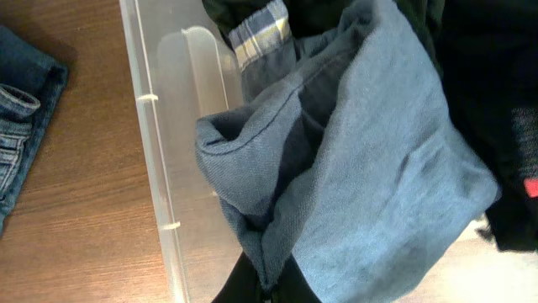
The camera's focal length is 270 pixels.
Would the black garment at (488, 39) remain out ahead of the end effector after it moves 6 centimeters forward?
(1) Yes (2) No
1
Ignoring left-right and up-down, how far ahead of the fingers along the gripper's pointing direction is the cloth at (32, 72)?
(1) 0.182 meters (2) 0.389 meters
1
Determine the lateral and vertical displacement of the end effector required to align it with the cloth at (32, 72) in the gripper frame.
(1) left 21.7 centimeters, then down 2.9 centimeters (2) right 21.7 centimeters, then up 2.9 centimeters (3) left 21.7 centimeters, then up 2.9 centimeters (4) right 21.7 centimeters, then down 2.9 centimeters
3
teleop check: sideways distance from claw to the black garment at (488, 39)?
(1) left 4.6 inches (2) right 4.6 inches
2
